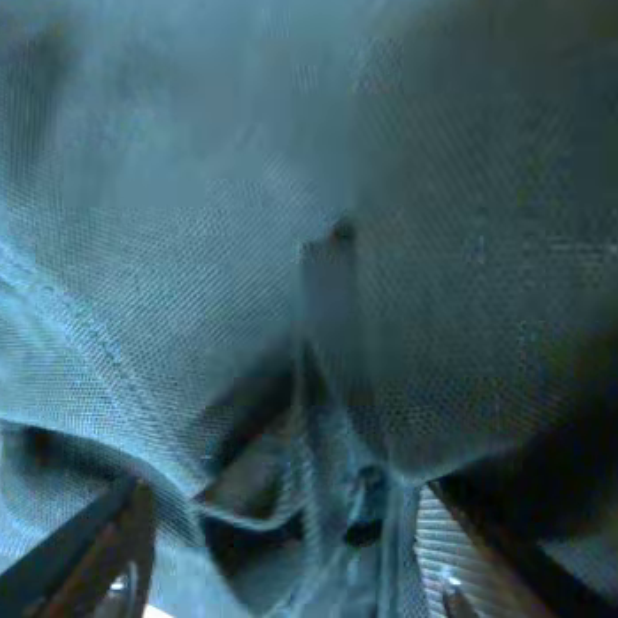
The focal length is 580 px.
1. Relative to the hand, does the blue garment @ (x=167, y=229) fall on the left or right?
Confirmed: left.
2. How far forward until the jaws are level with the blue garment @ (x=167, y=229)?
3 cm ahead.
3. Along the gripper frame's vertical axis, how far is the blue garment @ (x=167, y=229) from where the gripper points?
Move the gripper 4 cm up.
